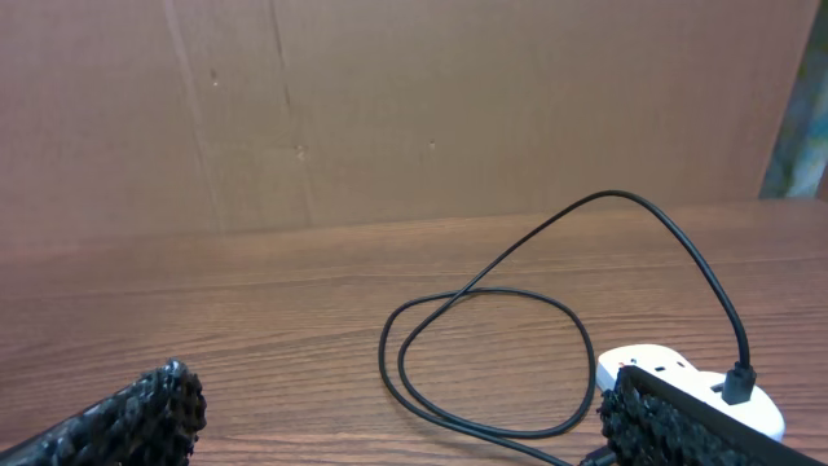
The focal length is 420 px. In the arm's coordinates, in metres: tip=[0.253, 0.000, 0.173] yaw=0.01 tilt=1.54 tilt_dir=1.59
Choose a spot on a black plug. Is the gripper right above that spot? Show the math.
Black plug: pixel (740, 381)
Going straight down, the gripper lands: below the image
Offset right in the image ≈ 0.174 m
Offset up in the image ≈ 0.103 m
Image right, in the arm's axes = (cos(yaw), sin(yaw)) = (cos(0.01), sin(0.01)) = (1.000, 0.010)
Image up, in the arm's axes = (-sin(yaw), cos(yaw)) = (-0.010, 1.000)
Move = offset right × image right + offset up × image up = 0.174 × (1.000, 0.010) + 0.103 × (-0.010, 1.000) = (0.173, 0.105) m
Goal = tip + move = (0.253, 0.000) + (0.173, 0.105) = (0.426, 0.105) m
Length of the move = √(0.173² + 0.105²) = 0.202 m
Lined up (within 0.02 m)? 0.202 ≥ 0.02, so no
